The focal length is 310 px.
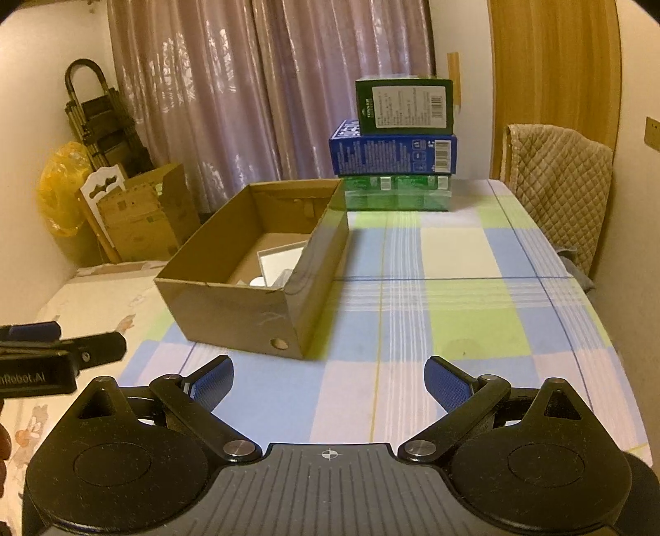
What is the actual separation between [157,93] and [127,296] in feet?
4.21

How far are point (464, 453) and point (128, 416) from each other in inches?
3.05

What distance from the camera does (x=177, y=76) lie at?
1326 mm

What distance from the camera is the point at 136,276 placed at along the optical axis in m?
1.16

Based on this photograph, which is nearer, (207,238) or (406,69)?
(207,238)

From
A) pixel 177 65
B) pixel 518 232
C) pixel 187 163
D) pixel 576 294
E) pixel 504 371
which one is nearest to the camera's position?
pixel 504 371

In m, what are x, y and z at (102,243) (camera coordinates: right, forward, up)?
(-1.124, 1.215, 0.207)

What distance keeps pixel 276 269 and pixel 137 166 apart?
5.883 feet

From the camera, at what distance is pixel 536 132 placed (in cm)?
63.6

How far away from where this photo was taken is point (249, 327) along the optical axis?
15.45 inches

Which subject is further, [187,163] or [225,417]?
[187,163]

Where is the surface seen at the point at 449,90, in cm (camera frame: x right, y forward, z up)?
(24.0, 49.7, 39.2)

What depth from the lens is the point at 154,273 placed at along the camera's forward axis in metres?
1.16

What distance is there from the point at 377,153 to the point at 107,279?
132.4 cm

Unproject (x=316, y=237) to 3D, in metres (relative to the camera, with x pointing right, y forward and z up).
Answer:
(-0.018, 0.427, 0.066)

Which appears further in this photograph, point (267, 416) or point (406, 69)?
point (406, 69)

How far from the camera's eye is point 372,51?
1.20m

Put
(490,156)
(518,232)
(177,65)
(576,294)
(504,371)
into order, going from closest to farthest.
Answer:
(504,371)
(576,294)
(518,232)
(490,156)
(177,65)

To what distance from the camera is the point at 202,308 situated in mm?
394

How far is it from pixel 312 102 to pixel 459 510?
1715 mm

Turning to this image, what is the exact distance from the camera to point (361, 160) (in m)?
0.64

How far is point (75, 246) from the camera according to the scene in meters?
1.26

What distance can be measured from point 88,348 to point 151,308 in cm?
98.8
